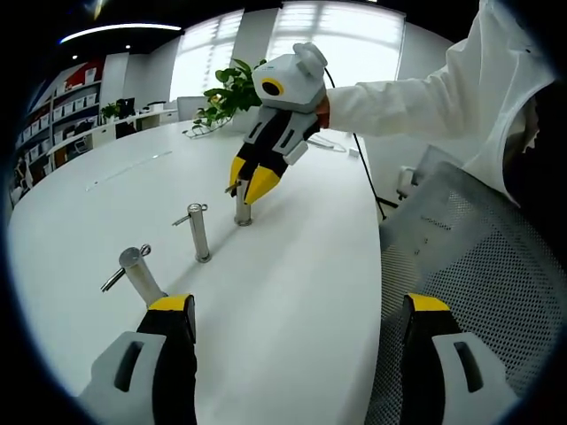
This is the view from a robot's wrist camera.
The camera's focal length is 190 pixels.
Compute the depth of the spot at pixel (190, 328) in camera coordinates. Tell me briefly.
Close to 69 mm.
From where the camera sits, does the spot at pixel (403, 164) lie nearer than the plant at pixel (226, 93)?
nope
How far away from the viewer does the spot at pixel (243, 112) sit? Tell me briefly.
Looks like 676 mm.
